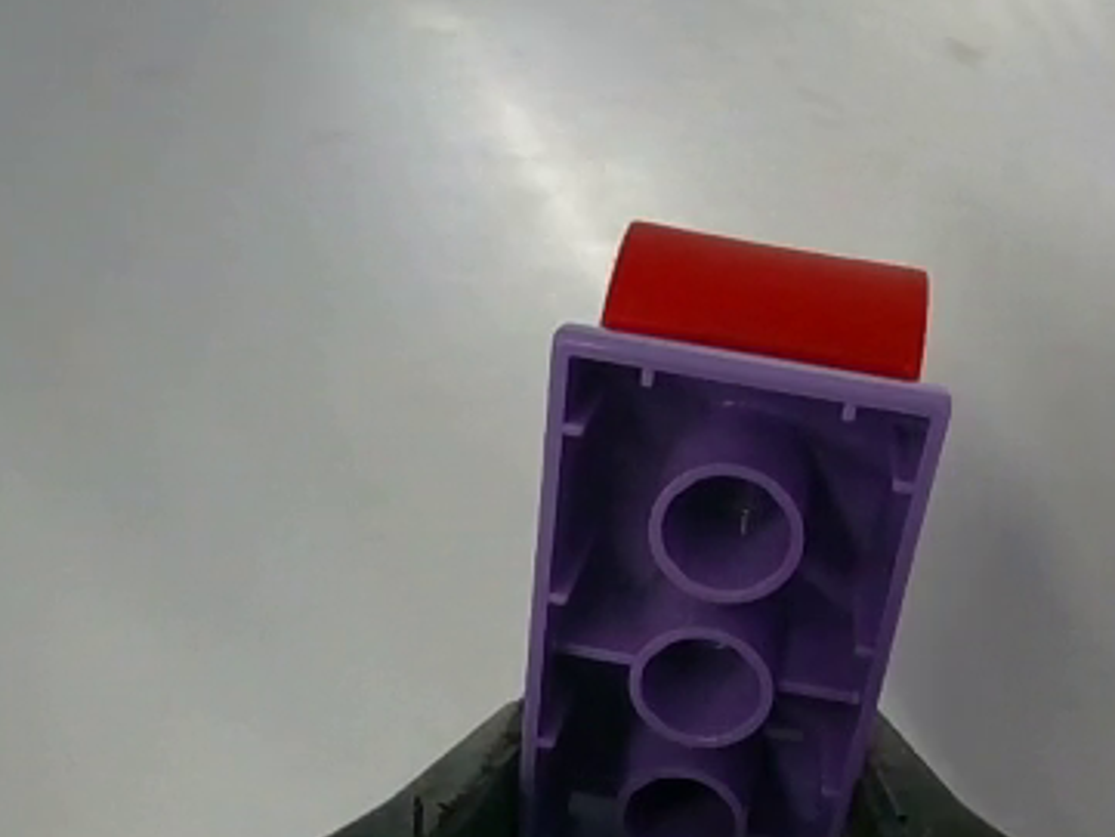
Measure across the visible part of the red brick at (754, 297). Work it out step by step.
Physical span ≈ 2.9 cm
Opposite edges: (612, 273), (925, 327)
Span in the image = sqrt((925 - 612)^2 + (327 - 273)^2) = 318 px
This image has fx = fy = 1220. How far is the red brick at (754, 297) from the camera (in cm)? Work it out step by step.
Distance from the camera = focal length * physical span / span in the image = 1220 * 2.9 / 318 = 11.1 cm
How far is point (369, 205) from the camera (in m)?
0.21
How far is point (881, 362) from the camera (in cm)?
10.7
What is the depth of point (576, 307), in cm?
20.8
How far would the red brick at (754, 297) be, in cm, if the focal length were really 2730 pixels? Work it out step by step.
Distance from the camera = focal length * physical span / span in the image = 2730 * 2.9 / 318 = 24.9 cm
